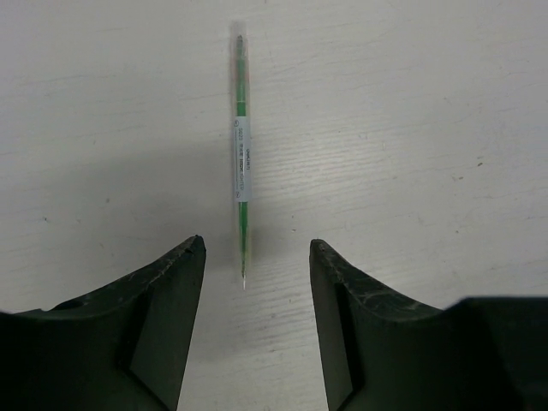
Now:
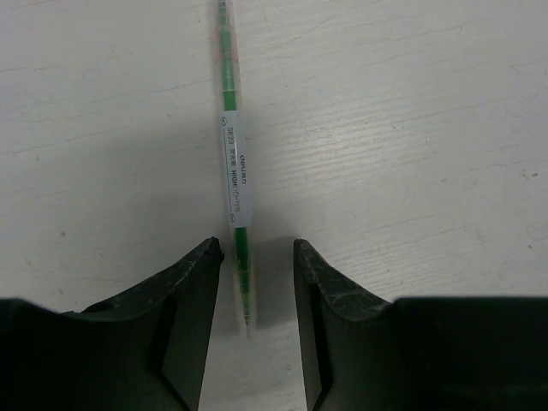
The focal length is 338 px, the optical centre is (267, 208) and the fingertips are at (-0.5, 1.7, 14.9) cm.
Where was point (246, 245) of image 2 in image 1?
[247, 216]
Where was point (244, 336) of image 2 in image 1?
[240, 287]
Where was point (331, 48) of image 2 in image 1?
[316, 76]
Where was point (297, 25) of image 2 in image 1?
[292, 58]
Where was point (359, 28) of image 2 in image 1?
[337, 64]
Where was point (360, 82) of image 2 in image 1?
[336, 102]
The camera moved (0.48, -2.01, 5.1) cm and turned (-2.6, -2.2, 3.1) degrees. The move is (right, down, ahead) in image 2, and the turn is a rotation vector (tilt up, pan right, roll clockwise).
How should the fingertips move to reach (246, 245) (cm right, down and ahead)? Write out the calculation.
Match in image 1: (247, 216)
Lens distortion: small
Without the rotation = (247, 216) rotated by (2.6, 2.2, -3.1) degrees = (260, 201)
Disparity in y = 201 - 245 = -44 px
Pixels from centre = 201 - 208 = -7 px
Depth = (focal length · move down - pixels from centre · move ahead) / disparity = (338 · (-2.01) - (-7) · 5.1) / (-44) = (-679.38 - (-35.7)) / (-44) = -643.68 / (-44) = 14.6 cm
Right of the camera = (x - centre x) · depth / focal length = (246 - 267) · 14.6 / 338 = -0.9 cm
Down from the camera = (y - centre y) · depth / focal length = (245 - 208) · 14.6 / 338 = 1.6 cm
Offset = (right, down, depth) - fingertips = (-0.9, 1.6, 14.6) - (-0.5, 1.7, 14.9) = (-0.4, -0.1, -0.3) cm
Between the fingers? yes
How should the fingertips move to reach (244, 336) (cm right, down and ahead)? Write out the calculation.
Match in image 1: (240, 287)
Lens distortion: small
Without the rotation = (240, 287) rotated by (2.6, 2.2, -3.1) degrees = (257, 272)
Disparity in y = 272 - 336 = -64 px
Pixels from centre = 272 - 208 = 64 px
Depth = (focal length · move down - pixels from centre · move ahead) / disparity = (338 · (-2.01) - 64 · 5.1) / (-64) = (-679.38 - 326.4) / (-64) = -1005.78 / (-64) = 15.7 cm
Right of the camera = (x - centre x) · depth / focal length = (244 - 267) · 15.7 / 338 = -1.1 cm
Down from the camera = (y - centre y) · depth / focal length = (336 - 208) · 15.7 / 338 = 5.9 cm
Offset = (right, down, depth) - fingertips = (-1.1, 5.9, 15.7) - (-0.5, 1.7, 14.9) = (-0.6, 4.2, 0.8) cm
Between the fingers? no
